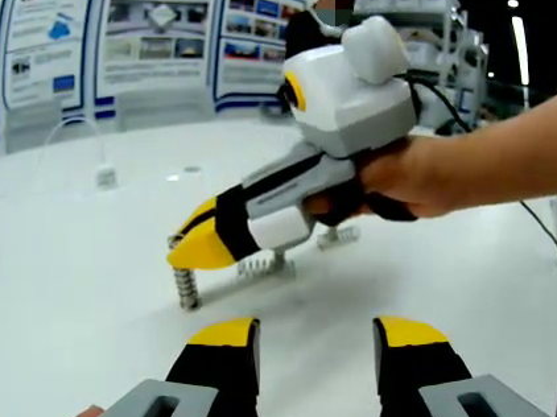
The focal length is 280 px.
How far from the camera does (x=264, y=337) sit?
7.31 inches

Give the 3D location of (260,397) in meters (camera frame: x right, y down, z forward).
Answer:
(-0.014, 0.113, 0.140)

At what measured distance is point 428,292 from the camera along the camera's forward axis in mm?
224

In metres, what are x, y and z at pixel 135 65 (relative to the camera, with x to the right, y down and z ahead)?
(-1.095, -1.017, 1.681)

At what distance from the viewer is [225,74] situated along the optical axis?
2.181m

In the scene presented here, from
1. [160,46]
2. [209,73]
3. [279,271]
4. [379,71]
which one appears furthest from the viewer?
[209,73]

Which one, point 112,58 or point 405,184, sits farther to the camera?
point 112,58

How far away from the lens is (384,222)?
35.2 cm

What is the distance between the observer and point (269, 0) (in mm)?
2095

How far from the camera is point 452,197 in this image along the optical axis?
15.9cm

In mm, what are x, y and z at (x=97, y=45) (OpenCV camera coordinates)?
(-1330, -1090, 1418)

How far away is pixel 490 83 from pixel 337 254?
17.312ft

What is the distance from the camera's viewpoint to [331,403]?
0.136 m

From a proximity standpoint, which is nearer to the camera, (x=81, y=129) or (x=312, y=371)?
(x=312, y=371)

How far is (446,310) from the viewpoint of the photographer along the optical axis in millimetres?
199

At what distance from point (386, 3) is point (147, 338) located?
120.49 inches

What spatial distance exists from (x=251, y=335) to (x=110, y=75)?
2166mm

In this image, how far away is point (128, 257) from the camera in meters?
0.255

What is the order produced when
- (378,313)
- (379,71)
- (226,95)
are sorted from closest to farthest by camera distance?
(379,71) < (378,313) < (226,95)

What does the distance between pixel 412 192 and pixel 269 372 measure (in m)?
0.146

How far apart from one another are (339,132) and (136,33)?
7.129 ft

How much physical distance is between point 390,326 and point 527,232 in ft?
1.371

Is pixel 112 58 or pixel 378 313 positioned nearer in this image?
pixel 378 313
